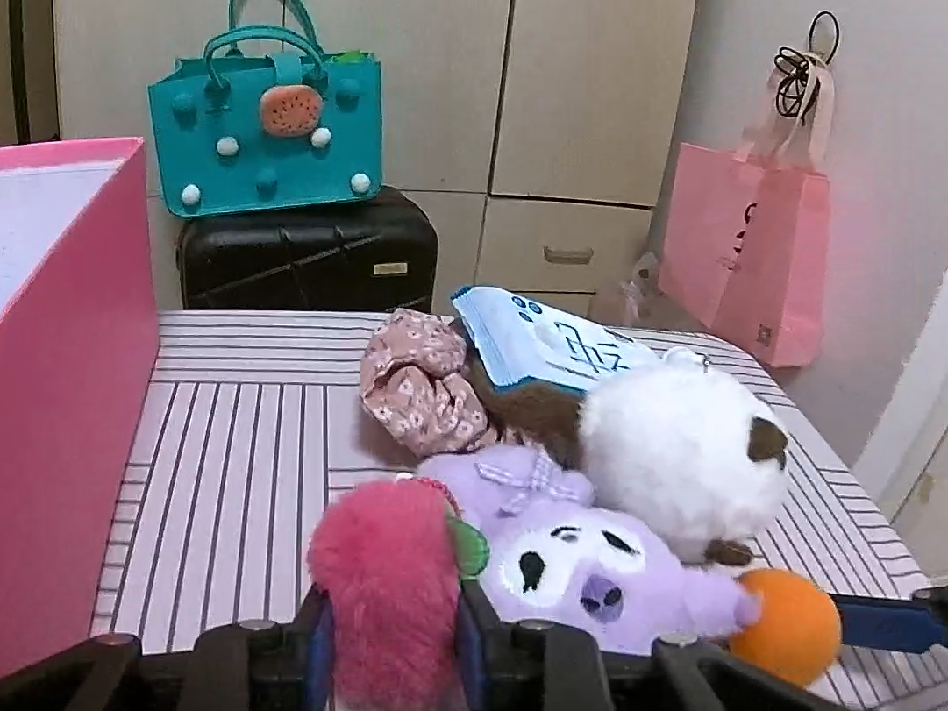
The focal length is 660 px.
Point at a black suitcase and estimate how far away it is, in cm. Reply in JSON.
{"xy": [308, 262], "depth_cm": 84.1}
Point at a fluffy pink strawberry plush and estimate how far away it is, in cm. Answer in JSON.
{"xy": [387, 595], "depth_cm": 13.8}
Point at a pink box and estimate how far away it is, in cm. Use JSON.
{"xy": [23, 464], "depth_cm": 14.2}
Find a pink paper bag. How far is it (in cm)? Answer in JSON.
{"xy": [746, 262], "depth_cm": 78.7}
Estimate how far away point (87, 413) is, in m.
0.20
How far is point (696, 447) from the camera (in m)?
0.21
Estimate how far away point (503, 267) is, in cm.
115.9
